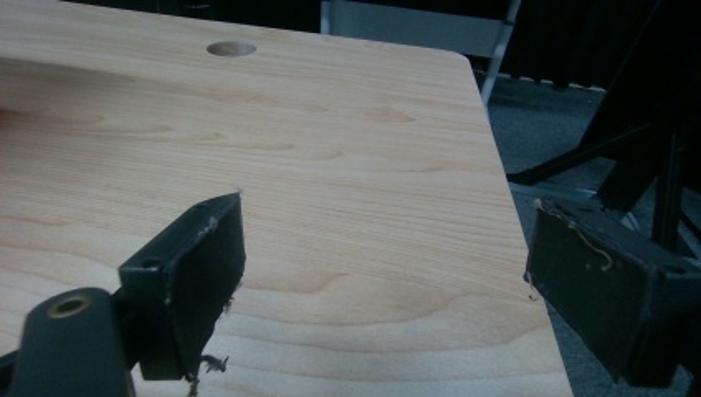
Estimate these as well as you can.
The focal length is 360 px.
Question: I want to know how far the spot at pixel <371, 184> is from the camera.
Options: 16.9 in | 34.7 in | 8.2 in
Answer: 8.2 in

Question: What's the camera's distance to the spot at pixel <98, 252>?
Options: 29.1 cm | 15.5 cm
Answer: 15.5 cm

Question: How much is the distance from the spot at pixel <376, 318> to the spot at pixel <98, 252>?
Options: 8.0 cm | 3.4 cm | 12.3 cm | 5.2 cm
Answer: 12.3 cm

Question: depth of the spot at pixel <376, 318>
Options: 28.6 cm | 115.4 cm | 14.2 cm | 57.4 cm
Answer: 14.2 cm

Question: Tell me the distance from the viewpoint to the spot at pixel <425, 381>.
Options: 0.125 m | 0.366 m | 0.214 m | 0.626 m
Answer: 0.125 m

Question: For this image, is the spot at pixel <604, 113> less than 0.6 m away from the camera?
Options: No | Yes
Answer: No

